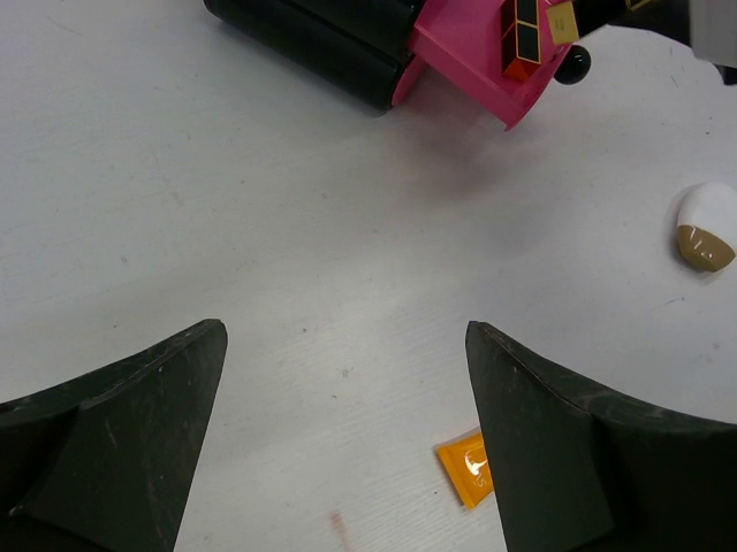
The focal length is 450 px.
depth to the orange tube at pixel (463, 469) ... 0.321 m.
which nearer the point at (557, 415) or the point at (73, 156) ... The point at (557, 415).
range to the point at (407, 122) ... 0.426 m.
